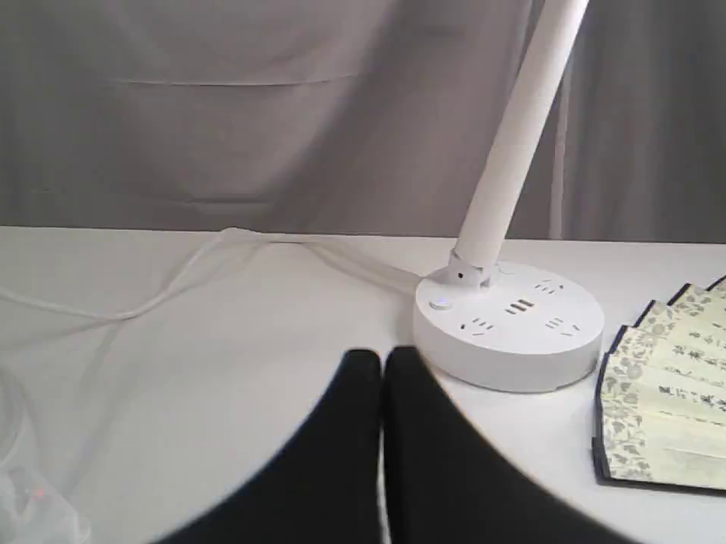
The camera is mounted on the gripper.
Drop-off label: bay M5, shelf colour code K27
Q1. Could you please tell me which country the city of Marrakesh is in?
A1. Marrakesh is in Morocco.

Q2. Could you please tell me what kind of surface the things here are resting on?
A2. They are resting on a plain white tabletop.

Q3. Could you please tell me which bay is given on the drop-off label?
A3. Bay M5.

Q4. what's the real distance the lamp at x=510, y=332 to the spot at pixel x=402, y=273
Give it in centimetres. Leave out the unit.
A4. 16

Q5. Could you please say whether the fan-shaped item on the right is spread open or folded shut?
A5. It is spread open.

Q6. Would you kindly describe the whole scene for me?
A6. A white device with a round base and a slanted post stands toward the back of a pale table, with a cord trailing off to the left. At the right edge is a fan-shaped object with dark edging and cream panels, and something clear and see-through sits at the lower left. A grey curtain hangs behind the table, and dark gripper fingers reach in from the bottom.

